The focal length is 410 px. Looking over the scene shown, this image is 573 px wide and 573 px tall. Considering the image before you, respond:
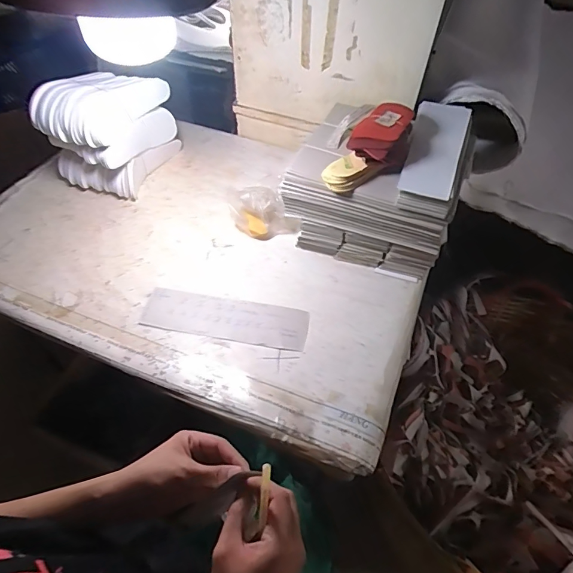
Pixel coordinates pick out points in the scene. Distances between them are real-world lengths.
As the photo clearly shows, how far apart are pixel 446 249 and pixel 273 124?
0.608m

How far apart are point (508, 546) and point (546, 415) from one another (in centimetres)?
41.6

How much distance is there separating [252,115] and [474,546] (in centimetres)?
125.2

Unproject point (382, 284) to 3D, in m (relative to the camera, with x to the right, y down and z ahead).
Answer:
(0.203, -0.004, 0.866)

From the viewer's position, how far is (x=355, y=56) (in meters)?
0.911

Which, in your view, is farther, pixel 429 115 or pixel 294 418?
pixel 429 115

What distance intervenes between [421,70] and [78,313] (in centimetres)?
88.4

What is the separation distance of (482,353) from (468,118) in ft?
2.246

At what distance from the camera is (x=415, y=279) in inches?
34.38

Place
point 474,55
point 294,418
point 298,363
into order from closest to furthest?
point 294,418 < point 298,363 < point 474,55

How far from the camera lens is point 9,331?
4.401 ft

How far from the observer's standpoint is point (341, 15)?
2.828 ft

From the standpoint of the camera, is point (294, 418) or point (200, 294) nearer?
point (294, 418)

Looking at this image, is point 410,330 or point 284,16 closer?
point 410,330

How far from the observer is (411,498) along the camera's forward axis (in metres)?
1.056

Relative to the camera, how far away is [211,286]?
86.4 cm

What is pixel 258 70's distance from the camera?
3.437ft

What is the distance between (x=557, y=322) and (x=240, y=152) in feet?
3.312

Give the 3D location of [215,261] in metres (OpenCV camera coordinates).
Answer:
(-0.159, -0.057, 0.912)

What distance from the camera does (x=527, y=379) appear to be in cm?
125.7

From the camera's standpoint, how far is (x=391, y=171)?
795 mm

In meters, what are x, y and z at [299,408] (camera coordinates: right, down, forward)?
(0.022, 0.205, 0.691)

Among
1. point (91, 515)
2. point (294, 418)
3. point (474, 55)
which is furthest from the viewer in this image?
point (474, 55)
